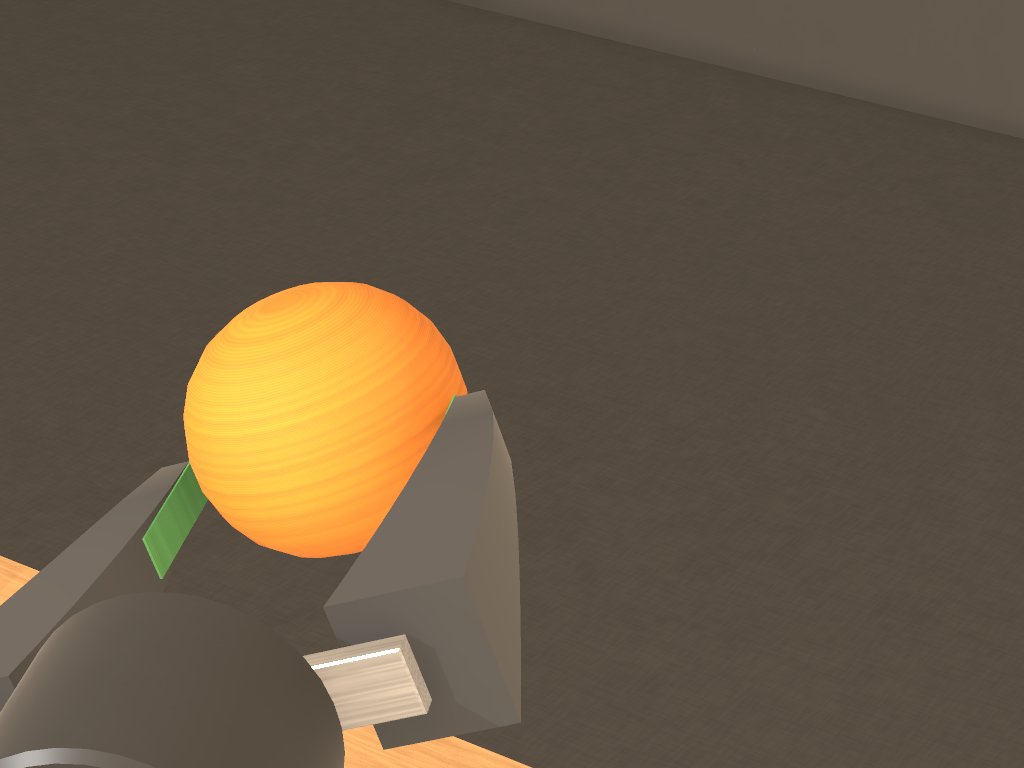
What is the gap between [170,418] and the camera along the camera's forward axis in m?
3.106

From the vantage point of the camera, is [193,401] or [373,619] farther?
[193,401]

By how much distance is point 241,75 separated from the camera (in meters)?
4.245

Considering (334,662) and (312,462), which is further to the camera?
(312,462)

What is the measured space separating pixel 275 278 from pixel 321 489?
2924mm

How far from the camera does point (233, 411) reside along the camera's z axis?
59.1cm

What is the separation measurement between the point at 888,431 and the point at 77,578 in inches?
102.75

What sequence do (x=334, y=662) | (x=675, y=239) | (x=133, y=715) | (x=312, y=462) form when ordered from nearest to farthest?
1. (x=133, y=715)
2. (x=334, y=662)
3. (x=312, y=462)
4. (x=675, y=239)

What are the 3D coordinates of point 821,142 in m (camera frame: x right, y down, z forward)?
(0.495, -0.386, 4.019)

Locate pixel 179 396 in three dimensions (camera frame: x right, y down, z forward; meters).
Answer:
(-0.418, 0.016, 3.160)

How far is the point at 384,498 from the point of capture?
59.4 centimetres

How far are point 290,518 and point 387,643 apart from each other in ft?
0.347

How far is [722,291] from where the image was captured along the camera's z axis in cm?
348.7

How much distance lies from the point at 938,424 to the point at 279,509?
8.563 ft

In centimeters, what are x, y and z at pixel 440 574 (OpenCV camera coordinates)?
(-1.4, 3.7, 49.3)

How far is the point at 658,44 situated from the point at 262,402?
152.50 inches

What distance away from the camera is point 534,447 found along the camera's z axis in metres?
3.058

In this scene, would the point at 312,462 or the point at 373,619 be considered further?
the point at 312,462

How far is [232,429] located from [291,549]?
0.035m

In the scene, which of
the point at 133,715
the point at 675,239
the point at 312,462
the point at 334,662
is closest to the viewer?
the point at 133,715

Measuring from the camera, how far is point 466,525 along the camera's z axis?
0.518 m

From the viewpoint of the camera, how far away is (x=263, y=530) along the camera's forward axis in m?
0.601

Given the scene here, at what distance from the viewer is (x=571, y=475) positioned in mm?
2995
